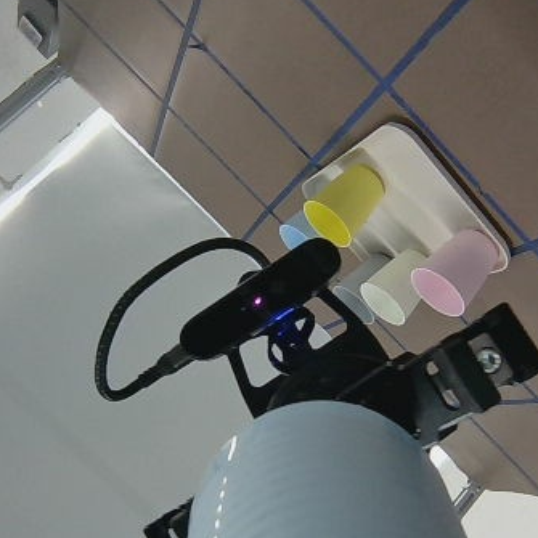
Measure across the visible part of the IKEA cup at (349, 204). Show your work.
Real size: about 6.6 cm
Endpoints: (325, 187), (368, 218)
Size in the image = sqrt((368 - 325)^2 + (218 - 187)^2) = 53 px
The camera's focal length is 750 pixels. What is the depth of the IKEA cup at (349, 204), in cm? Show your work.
Distance = focal length * real size / size in the image = 750 * 6.6 / 53 = 93.4 cm
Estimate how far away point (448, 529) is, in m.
0.164
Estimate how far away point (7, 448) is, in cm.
236.0
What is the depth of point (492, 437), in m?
1.344
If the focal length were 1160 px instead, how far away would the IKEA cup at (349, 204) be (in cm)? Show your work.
Distance = focal length * real size / size in the image = 1160 * 6.6 / 53 = 144.5 cm
